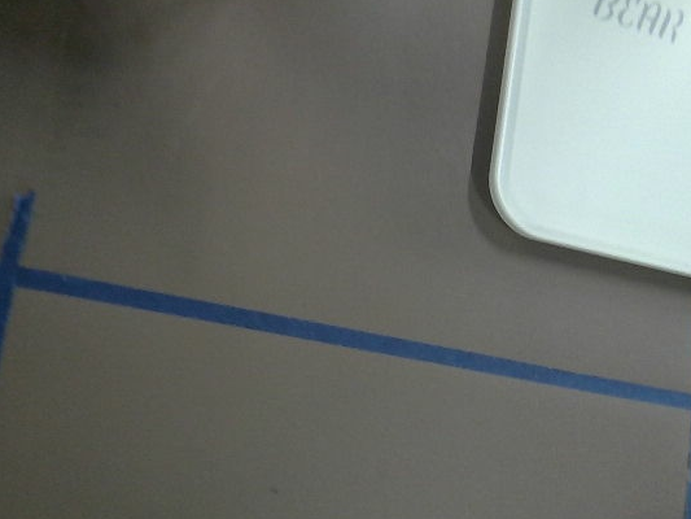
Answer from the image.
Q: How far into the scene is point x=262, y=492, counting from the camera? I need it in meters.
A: about 0.30 m
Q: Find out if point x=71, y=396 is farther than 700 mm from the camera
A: no
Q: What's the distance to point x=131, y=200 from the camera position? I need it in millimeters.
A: about 304 mm
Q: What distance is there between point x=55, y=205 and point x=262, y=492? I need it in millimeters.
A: about 177 mm
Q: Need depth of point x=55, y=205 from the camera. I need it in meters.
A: about 0.29 m
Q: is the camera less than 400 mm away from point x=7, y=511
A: yes
